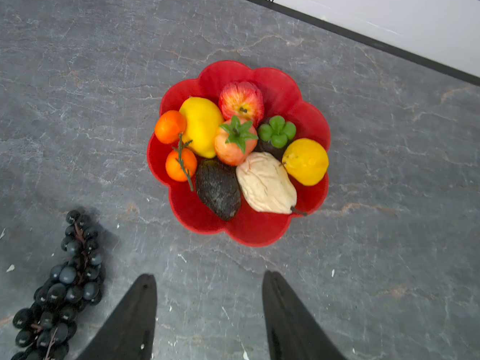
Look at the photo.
Operator: Looking at the image, how far left or right of the fingertips is the red apple @ <241, 101> in centimetres? Just the number. Positive means right.
Robot: 4.9
Operator: Which way is the smaller orange @ <171, 124>, left or right of the gripper jaws?
Robot: left
Operator: Along the line the hand is pointing, how far ahead of the fingertips does the smaller orange @ <171, 124> lie in centimetres? Just the number.
Robot: 23.1
Operator: Is the cream wrinkled fruit @ <267, 189> inside 13 cm of the manipulator's finger tips? Yes or no?
Robot: no
Operator: How far forward must the end effector still travel before its fingertips draw even with the red apple @ <241, 101> in centimetres? Just the number.
Robot: 25.9
Operator: How far does the arm still need to advance before the fingertips are even with the lemon @ <306, 159> in centimetres? Just the number.
Robot: 19.6
Operator: Which way is the lemon @ <306, 159> from the fingertips, left or right, and how far in centimetres? Just the number. Use signs: + is right.
Robot: 12.4
